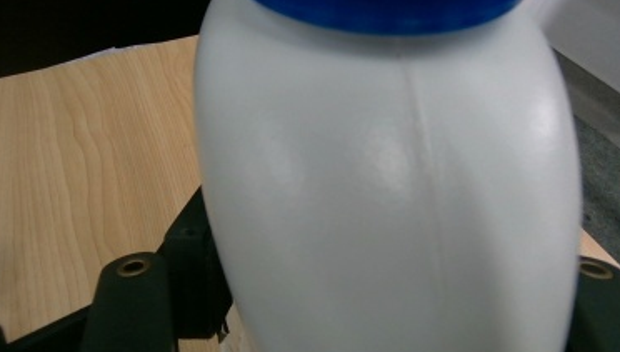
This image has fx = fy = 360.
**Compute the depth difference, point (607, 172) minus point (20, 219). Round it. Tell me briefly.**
The depth gap between point (20, 219) and the farther point (607, 172) is 0.82 metres.

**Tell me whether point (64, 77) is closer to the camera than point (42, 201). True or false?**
False.

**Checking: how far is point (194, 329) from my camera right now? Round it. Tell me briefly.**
The distance between the lens and point (194, 329) is 0.08 metres.

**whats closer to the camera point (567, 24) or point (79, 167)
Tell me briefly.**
Between point (79, 167) and point (567, 24), the nearer to the camera turns out to be point (79, 167).

